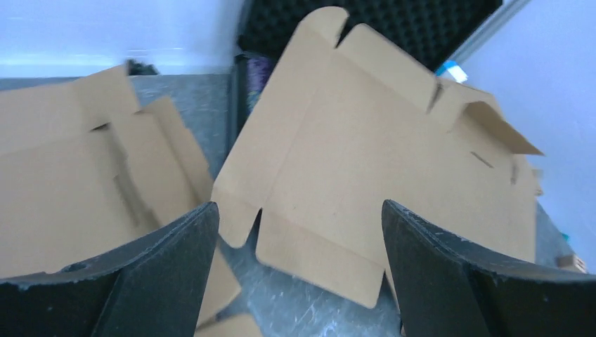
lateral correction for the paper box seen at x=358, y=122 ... right
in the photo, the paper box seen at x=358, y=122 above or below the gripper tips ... above
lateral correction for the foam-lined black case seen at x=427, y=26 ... right
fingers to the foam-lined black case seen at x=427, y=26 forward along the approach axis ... 36.4 cm
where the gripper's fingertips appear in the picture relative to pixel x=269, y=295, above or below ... above
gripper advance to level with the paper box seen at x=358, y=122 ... 24.3 cm
